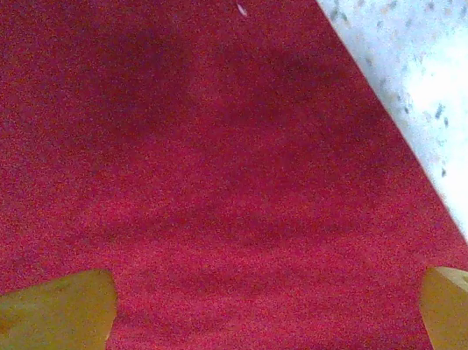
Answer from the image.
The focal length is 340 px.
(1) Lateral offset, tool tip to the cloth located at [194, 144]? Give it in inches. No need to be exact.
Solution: Left by 1 inch
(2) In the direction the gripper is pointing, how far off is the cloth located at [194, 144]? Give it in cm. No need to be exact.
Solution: 4 centimeters
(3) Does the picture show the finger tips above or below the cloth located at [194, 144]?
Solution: Below
